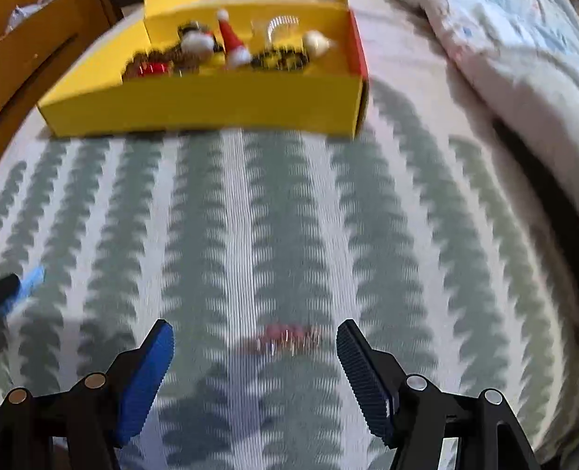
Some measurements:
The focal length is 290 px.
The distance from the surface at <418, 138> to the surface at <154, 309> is 25.6 centimetres.
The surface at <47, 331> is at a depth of 15.0 centimetres.
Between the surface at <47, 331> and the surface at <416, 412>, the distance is 23.2 centimetres.
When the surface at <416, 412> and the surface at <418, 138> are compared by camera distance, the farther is the surface at <418, 138>.
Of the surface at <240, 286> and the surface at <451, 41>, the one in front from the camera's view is the surface at <240, 286>.
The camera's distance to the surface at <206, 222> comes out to 20.0 centimetres.
